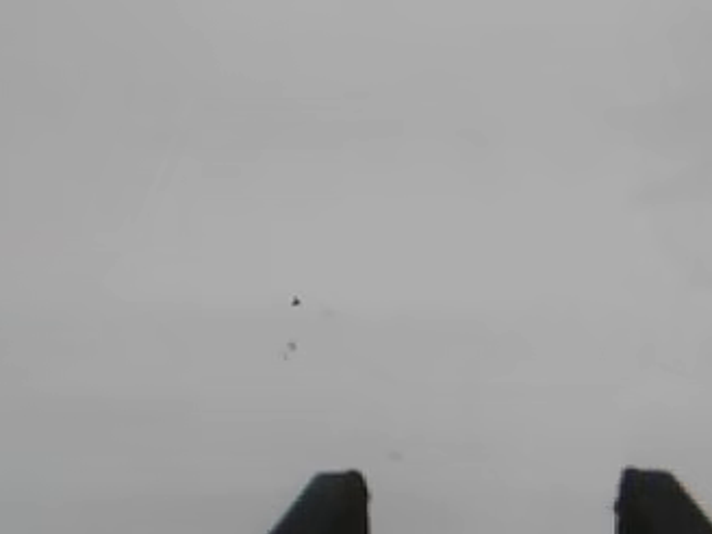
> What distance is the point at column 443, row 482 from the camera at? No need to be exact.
38 cm
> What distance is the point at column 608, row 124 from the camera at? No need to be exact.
46 cm
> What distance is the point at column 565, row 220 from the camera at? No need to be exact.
44 cm
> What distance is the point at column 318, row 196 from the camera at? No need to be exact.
45 cm
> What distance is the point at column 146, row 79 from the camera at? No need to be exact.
50 cm
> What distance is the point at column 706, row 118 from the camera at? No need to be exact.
46 cm
